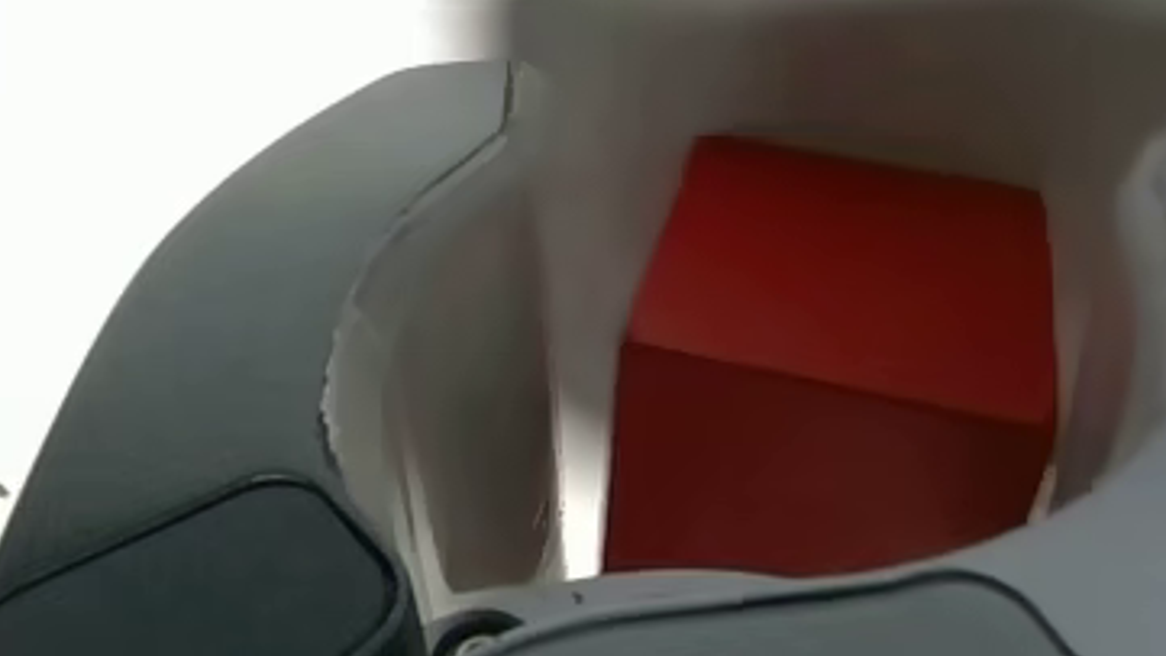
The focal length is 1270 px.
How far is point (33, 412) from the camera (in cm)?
21.9
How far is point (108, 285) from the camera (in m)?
0.195
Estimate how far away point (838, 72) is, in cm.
14.1
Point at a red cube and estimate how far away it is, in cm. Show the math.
Pixel: (841, 376)
Edges: (626, 351), (1054, 383)
Span in the image = √((1054 − 626)² + (383 − 351)²) = 429 px
Real span ≈ 3.8 cm
Depth = focal length × real span / span in the image = 1270 × 3.8 / 429 = 11.2 cm
